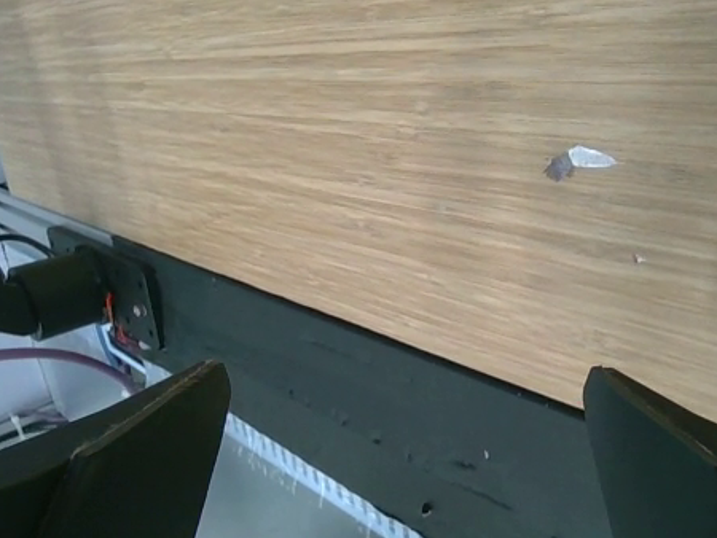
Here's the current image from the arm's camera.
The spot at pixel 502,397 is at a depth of 25.2 centimetres.
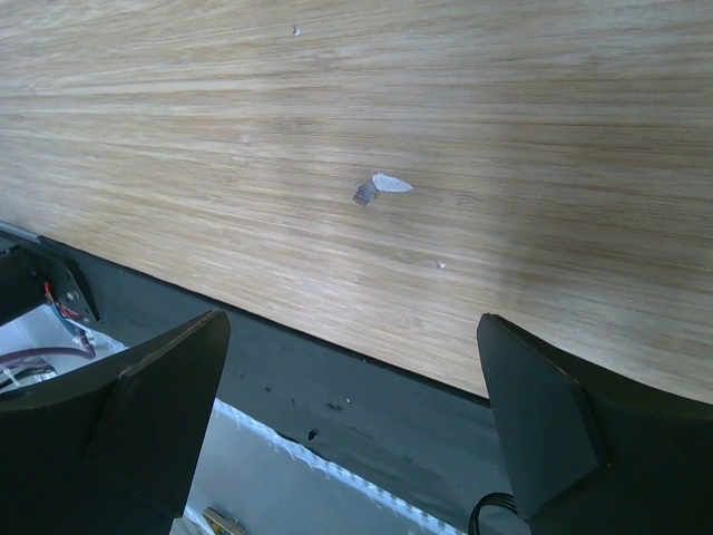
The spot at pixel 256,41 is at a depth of 16.1 centimetres.
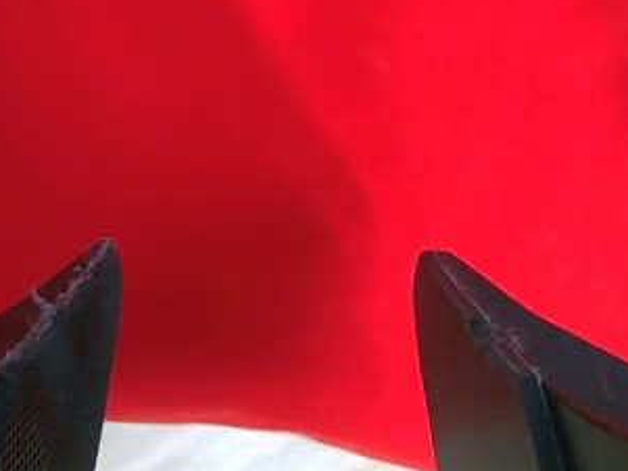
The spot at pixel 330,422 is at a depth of 21.7 centimetres.
